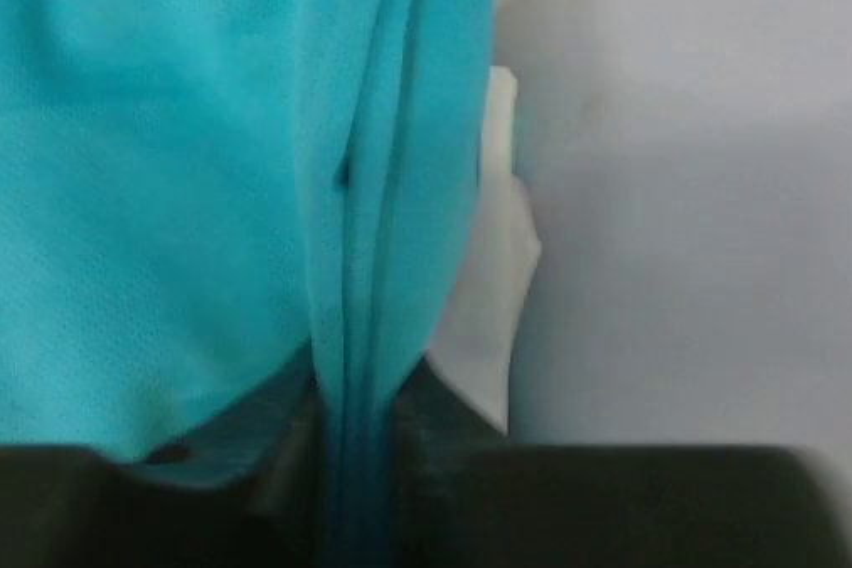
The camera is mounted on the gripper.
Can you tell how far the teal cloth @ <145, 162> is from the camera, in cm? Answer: ~16.6cm
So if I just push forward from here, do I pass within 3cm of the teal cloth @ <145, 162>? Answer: no
